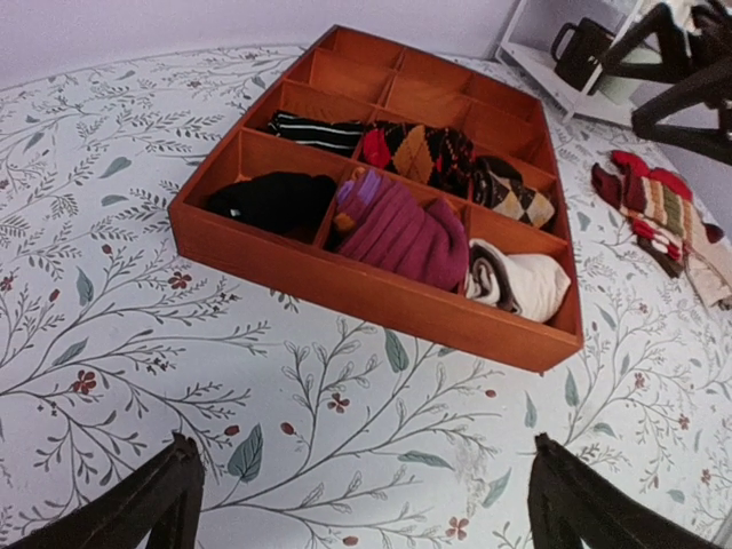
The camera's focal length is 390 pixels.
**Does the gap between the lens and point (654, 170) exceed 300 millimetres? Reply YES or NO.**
YES

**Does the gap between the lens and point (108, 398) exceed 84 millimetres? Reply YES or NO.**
YES

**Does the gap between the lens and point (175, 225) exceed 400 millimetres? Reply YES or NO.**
NO

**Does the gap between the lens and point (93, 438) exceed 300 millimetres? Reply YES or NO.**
NO

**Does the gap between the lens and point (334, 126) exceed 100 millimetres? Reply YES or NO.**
YES

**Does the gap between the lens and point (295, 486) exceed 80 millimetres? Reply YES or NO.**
YES

